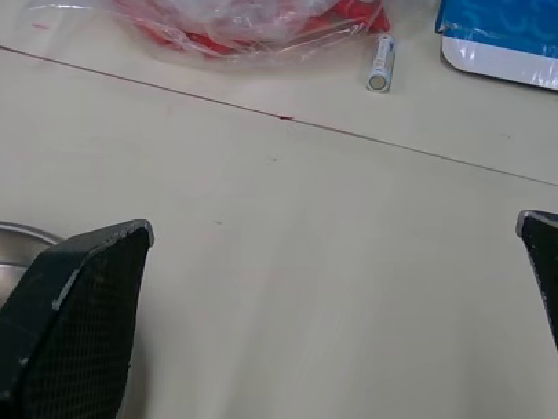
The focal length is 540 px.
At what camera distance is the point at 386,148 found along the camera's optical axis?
0.951 ft

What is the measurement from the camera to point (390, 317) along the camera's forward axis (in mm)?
215

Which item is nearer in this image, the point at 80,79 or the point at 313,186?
the point at 313,186

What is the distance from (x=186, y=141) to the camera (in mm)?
281

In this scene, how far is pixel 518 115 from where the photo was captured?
32.2 centimetres

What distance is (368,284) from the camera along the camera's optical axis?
0.740 ft

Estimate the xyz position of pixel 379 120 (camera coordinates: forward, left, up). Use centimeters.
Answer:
(30.6, -5.8, 5.1)

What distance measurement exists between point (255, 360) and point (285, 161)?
0.112 metres

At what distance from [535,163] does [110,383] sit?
271 millimetres

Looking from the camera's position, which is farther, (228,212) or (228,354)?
(228,212)

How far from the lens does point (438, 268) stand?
0.235 m

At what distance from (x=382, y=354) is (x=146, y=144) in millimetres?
157

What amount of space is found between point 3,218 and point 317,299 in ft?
0.457

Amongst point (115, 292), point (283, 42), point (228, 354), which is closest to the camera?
point (115, 292)

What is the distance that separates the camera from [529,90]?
0.341 metres

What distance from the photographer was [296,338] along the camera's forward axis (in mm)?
205

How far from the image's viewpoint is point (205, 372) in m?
0.192

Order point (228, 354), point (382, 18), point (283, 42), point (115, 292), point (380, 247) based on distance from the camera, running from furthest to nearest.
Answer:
point (382, 18) > point (283, 42) > point (380, 247) > point (228, 354) > point (115, 292)

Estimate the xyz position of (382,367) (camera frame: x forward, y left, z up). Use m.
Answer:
(0.200, -0.038, -0.058)

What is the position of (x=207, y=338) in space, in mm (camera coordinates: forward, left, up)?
(202, 27, -48)

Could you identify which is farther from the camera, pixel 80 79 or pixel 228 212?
pixel 80 79

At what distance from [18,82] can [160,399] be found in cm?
21.4

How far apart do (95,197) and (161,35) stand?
120mm
